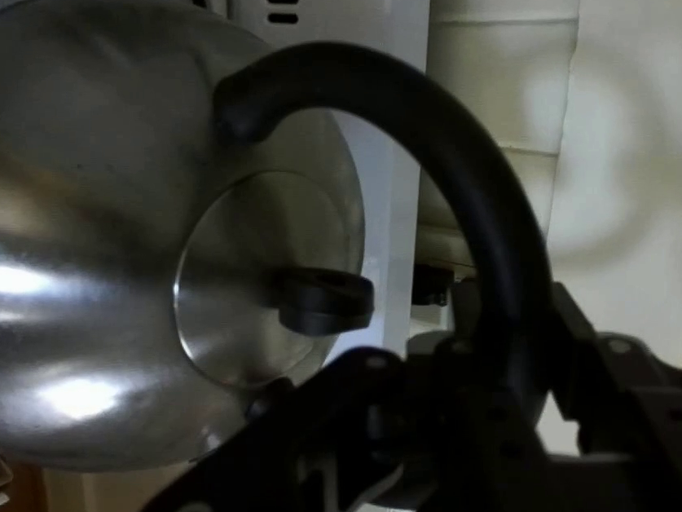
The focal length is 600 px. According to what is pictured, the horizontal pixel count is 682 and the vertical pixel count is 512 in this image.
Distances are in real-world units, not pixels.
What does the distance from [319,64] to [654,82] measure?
10.95 inches

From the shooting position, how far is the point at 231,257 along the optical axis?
156 millimetres

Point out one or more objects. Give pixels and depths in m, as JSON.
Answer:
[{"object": "black handle", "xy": [474, 173], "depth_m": 0.126}]

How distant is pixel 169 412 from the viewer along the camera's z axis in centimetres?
16.0

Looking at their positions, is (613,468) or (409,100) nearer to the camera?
(613,468)

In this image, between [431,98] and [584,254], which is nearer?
[431,98]

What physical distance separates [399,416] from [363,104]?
6.8cm

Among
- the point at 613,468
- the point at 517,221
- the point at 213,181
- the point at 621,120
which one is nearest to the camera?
the point at 613,468

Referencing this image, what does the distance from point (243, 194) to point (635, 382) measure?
10.3cm

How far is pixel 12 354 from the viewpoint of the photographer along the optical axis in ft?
0.488

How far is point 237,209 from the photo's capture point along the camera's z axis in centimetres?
15.7

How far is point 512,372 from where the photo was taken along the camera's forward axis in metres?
0.132

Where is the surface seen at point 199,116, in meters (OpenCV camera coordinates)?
(-0.036, -0.035, 0.156)

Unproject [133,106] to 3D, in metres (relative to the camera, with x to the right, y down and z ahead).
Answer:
(-0.050, -0.037, 0.151)

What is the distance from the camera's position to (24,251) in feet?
0.464

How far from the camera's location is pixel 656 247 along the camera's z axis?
1.160ft

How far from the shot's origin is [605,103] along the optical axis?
353 millimetres

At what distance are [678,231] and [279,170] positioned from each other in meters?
0.282
